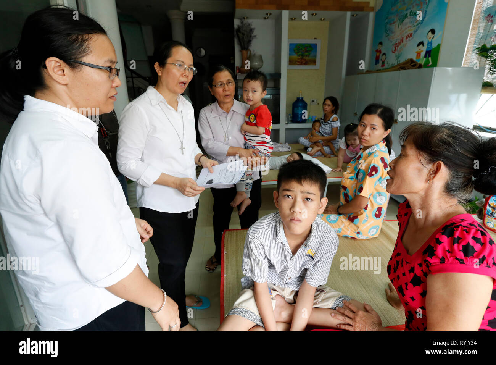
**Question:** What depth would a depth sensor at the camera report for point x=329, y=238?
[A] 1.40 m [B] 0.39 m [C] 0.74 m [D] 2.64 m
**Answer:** [A]

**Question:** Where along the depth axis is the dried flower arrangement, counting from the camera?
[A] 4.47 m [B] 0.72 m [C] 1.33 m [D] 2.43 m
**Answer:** [A]

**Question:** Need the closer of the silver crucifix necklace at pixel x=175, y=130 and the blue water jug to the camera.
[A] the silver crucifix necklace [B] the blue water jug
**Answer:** [A]

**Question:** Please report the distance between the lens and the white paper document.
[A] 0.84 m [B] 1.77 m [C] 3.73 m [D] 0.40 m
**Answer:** [B]

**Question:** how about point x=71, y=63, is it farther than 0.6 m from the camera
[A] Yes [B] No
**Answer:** [A]

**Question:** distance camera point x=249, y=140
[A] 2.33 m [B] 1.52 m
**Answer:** [A]

